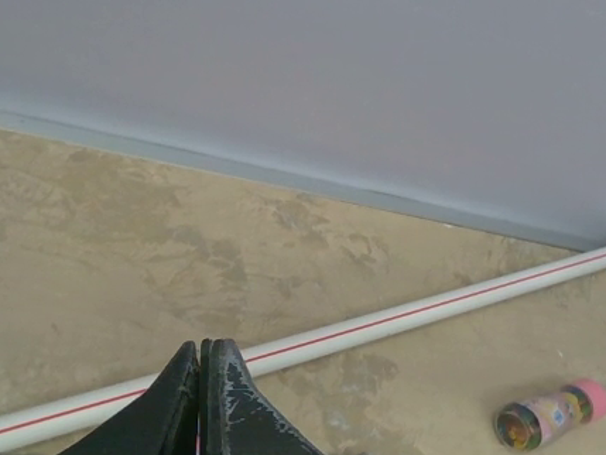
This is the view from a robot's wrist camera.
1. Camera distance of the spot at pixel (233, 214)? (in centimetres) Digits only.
60.2
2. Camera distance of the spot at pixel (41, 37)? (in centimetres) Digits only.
49.3
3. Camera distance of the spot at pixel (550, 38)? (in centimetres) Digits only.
52.7
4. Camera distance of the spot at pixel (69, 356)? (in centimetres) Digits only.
46.3
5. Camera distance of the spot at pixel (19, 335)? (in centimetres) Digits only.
45.4
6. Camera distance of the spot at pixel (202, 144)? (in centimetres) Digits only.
61.8
